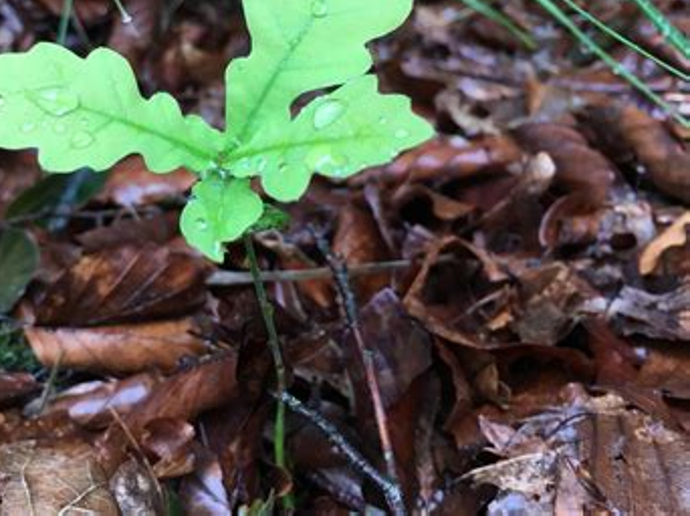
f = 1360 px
Prompt: Estimate the camera's range to the bright green foliage at column 261, row 91. Answer in a sentence.
Response: It's 298 mm away.

Prompt: i need the depth for the twig at column 362, row 351
Tell me briefly.
Response: Estimated at 349 mm.

Prompt: What's the camera depth reading for the decaying leaf at column 118, row 345? Answer in a sentence.
Response: The depth is 376 mm.

Prompt: How far away from the viewer does the spot at column 51, row 359 sit? Answer in a sentence.
Response: It's 374 mm away.

Prompt: Say the depth of the spot at column 551, row 365. Answer in a sentence.
Response: I'd estimate 363 mm.

Prompt: camera to the spot at column 81, row 359 distance pls
Tell me briefly.
Response: Close to 374 mm.

